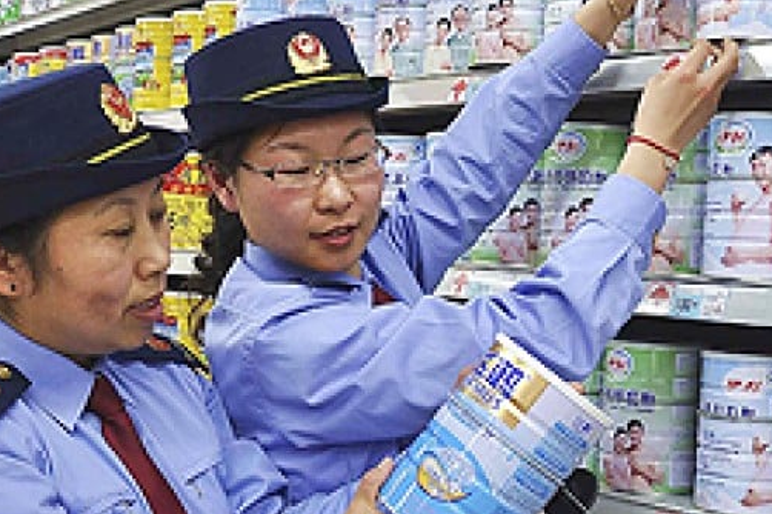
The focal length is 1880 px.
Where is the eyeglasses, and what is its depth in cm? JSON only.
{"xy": [322, 171], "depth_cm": 169.8}
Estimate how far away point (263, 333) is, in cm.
167.4
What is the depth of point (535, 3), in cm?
204.6
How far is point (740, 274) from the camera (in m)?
1.84
